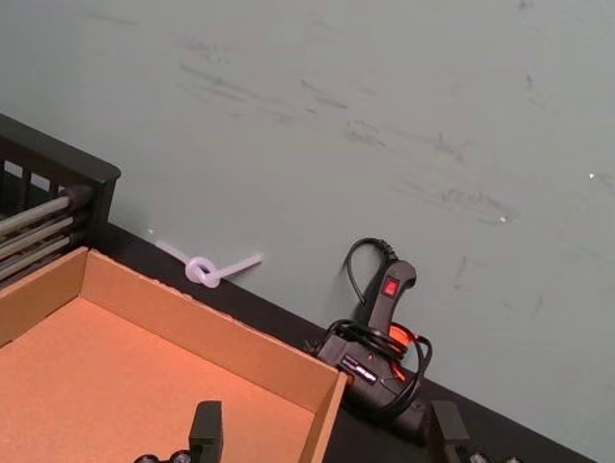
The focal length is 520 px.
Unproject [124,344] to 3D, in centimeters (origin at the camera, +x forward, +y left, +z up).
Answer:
(34.1, 12.3, -7.6)

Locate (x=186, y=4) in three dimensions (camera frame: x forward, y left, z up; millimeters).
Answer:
(394, 91, 169)

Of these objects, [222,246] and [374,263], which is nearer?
[374,263]

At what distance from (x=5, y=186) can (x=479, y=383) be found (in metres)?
0.40

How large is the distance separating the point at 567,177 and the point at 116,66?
354 millimetres

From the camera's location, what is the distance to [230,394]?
33.4 cm

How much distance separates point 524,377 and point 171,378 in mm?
267

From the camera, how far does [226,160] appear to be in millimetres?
421

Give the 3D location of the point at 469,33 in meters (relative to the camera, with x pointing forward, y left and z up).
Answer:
(0.336, -0.104, 0.127)

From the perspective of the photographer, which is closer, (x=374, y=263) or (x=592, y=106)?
(x=592, y=106)

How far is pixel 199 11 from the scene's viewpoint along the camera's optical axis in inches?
15.43

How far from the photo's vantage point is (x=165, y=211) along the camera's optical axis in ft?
1.50

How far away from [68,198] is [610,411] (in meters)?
0.42

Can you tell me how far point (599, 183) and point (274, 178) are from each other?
231 millimetres

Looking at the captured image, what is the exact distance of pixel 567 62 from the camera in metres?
0.32

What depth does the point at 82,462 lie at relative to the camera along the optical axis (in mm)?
255

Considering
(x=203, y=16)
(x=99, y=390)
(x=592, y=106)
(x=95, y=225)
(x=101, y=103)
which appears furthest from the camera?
(x=101, y=103)

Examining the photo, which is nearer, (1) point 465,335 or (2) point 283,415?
(2) point 283,415

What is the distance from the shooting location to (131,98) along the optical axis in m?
0.43

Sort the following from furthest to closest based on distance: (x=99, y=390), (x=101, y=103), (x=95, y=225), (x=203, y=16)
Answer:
(x=101, y=103), (x=203, y=16), (x=95, y=225), (x=99, y=390)

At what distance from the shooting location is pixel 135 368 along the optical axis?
12.79 inches

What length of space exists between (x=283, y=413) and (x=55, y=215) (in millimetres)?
196

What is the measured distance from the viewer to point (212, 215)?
44.2cm
